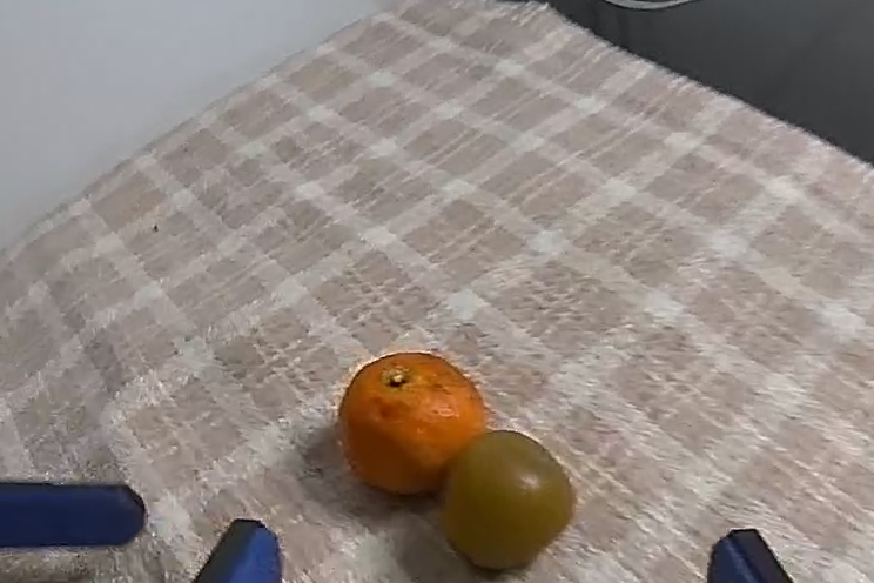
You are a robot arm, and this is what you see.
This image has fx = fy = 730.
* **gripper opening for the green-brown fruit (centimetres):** 3.3
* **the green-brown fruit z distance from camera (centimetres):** 16.7
